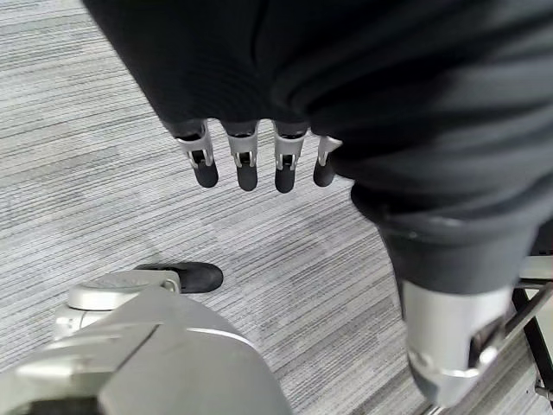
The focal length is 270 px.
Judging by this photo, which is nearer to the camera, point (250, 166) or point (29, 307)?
point (250, 166)

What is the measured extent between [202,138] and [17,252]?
0.574m

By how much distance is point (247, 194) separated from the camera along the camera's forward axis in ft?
2.116

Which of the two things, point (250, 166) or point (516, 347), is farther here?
point (516, 347)

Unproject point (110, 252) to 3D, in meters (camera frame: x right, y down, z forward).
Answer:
(-0.344, 0.058, 0.540)

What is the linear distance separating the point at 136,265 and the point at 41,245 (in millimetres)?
165

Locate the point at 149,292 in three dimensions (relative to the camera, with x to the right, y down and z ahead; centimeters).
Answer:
(-10.6, 5.5, 21.4)

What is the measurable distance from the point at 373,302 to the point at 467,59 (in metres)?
0.759

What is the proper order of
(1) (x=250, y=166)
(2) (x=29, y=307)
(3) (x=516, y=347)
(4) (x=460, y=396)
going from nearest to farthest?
(4) (x=460, y=396) → (1) (x=250, y=166) → (2) (x=29, y=307) → (3) (x=516, y=347)

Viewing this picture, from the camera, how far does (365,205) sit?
70 mm

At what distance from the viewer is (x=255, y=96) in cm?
7.2

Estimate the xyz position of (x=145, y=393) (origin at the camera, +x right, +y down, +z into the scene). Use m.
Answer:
(-0.049, 0.062, 0.098)

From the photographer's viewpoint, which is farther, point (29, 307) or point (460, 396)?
point (29, 307)

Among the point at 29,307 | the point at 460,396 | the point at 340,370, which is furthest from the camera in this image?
the point at 340,370

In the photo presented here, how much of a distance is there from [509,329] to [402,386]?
0.303 meters

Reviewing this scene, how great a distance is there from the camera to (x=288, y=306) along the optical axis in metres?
0.643

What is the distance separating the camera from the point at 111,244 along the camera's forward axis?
0.542m

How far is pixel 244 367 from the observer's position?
128 millimetres

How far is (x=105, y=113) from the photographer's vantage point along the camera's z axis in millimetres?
567

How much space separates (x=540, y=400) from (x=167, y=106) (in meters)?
1.375

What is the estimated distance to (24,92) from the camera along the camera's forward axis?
1.721 ft

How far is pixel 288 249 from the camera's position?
66.1 centimetres

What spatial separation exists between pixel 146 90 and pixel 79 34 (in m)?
0.724
